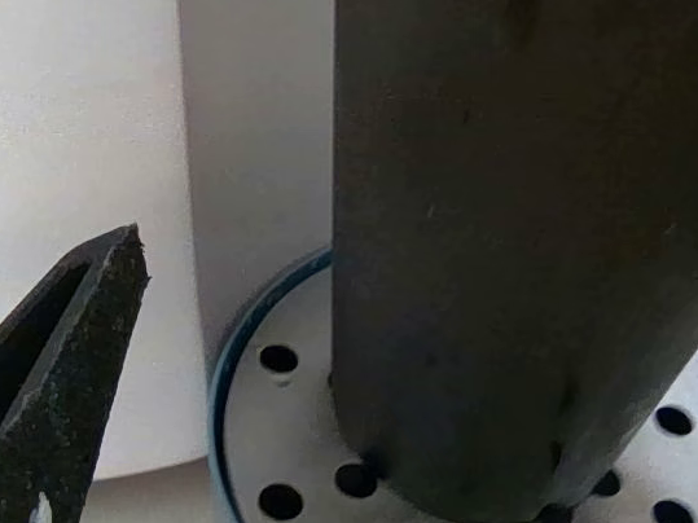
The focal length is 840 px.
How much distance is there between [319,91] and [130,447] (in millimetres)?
87

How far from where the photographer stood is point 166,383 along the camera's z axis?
0.174 m

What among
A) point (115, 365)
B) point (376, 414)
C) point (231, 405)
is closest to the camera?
point (115, 365)

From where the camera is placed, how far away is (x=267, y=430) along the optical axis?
160 millimetres

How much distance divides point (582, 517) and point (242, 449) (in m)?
0.063

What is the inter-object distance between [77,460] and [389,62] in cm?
5.8

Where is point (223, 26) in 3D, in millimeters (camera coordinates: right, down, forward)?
(-19, -36, 132)

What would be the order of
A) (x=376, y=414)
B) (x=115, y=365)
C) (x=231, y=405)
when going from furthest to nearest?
1. (x=231, y=405)
2. (x=376, y=414)
3. (x=115, y=365)

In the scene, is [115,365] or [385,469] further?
[385,469]

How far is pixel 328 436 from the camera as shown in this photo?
0.523 feet

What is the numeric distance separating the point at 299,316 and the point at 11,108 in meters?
0.075

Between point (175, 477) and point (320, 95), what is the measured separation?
10.4 cm

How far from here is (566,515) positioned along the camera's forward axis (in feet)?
0.494

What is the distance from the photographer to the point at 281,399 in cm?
16.5

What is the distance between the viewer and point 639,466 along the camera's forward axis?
0.525ft

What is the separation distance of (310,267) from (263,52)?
59mm

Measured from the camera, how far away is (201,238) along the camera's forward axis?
15.4cm

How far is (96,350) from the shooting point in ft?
0.354

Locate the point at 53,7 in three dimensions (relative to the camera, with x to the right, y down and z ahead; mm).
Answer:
(-40, -35, 118)

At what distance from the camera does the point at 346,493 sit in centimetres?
15.2

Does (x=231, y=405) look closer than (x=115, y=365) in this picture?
No

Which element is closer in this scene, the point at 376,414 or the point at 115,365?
the point at 115,365

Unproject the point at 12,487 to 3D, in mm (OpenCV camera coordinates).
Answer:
(-33, 22, 82)
